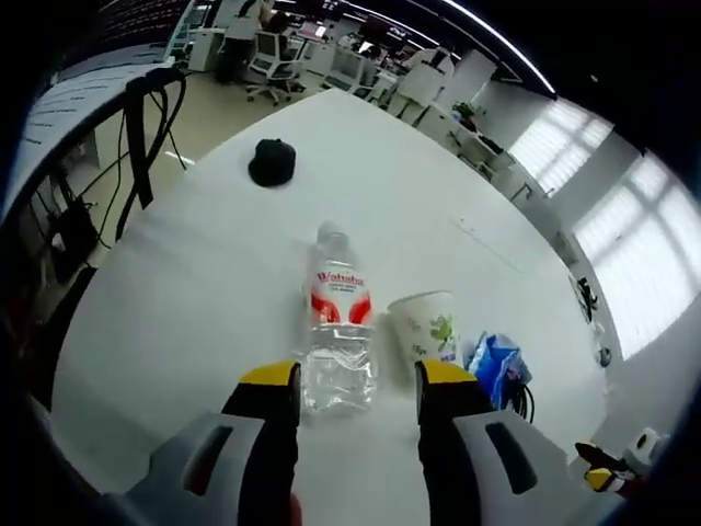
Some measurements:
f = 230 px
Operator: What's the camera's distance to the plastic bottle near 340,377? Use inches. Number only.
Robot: 6.0
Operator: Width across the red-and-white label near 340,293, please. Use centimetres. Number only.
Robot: 4.4
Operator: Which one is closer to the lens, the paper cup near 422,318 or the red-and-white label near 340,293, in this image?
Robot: red-and-white label
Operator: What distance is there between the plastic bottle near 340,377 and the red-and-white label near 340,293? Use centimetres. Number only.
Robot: 6.3
